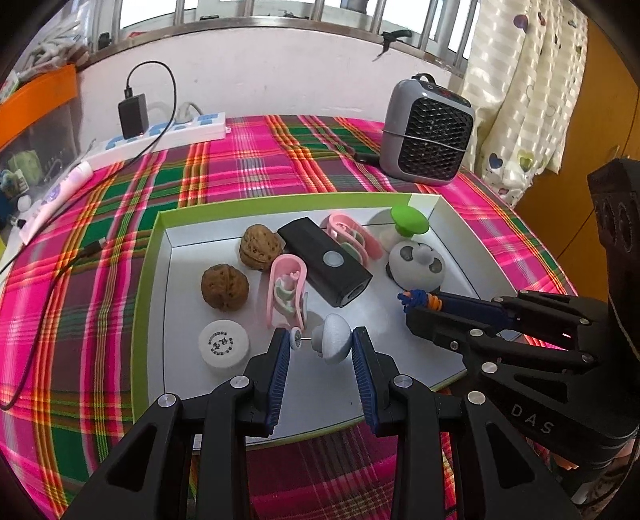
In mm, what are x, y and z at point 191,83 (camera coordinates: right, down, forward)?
(-250, -365, 323)

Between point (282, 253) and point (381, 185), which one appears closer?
point (282, 253)

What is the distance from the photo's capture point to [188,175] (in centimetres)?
22.9

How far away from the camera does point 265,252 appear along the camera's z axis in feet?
0.477

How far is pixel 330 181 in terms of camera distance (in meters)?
0.252

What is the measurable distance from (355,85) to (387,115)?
0.311m

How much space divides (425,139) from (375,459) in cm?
29.2

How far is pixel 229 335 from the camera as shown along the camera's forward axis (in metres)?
0.111

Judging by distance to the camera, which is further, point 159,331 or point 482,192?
point 482,192

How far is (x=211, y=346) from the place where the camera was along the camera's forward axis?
0.106m

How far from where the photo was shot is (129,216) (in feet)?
0.588

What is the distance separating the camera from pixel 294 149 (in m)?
0.288

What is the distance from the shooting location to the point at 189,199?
0.663 ft

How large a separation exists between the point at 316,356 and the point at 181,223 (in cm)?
12.5

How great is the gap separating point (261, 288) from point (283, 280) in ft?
0.070

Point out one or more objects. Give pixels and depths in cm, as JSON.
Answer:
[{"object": "grey mushroom toy", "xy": [336, 337], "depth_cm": 10.6}, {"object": "tray", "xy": [160, 256], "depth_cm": 13.6}]

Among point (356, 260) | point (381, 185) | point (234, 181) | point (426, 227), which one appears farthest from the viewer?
point (381, 185)

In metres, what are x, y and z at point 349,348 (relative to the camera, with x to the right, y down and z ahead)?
(0.013, 0.035, 0.109)
